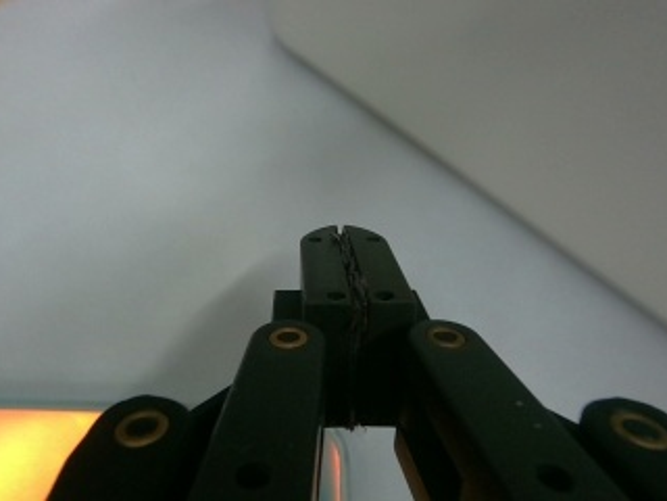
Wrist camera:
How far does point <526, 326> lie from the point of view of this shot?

13.6 cm

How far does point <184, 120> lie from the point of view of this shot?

15.3 cm

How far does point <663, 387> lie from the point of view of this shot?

13.3 cm

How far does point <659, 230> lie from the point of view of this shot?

11.7 cm

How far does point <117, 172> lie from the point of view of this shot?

14.1 cm

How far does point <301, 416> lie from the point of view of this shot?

5.4 cm

